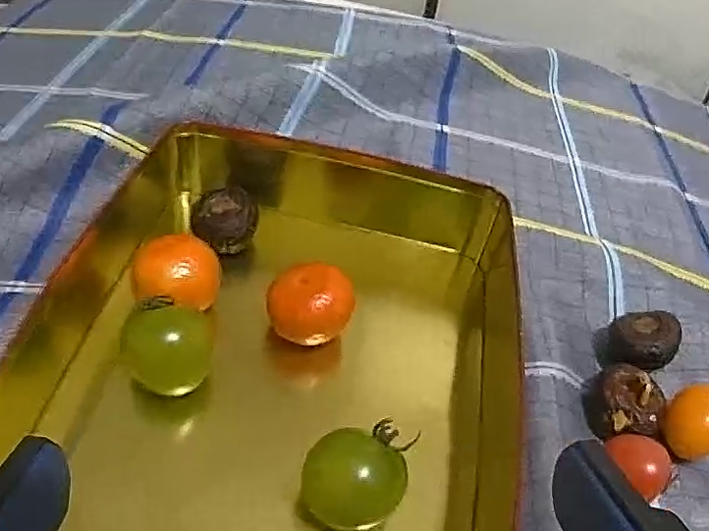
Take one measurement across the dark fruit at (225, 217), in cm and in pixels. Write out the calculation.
Real size ≈ 3.5 cm
Endpoints: (201, 195), (252, 242)
Size in the image = sqrt((252 - 201)^2 + (242 - 195)^2) = 69 px
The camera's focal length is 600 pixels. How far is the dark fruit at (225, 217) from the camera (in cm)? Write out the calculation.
Distance from the camera = focal length * real size / size in the image = 600 * 3.5 / 69 = 30.4 cm
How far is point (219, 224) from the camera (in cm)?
28.7
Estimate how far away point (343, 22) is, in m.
0.546
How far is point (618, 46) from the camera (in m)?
0.824
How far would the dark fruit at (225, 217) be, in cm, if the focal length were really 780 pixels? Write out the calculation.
Distance from the camera = focal length * real size / size in the image = 780 * 3.5 / 69 = 39.6 cm
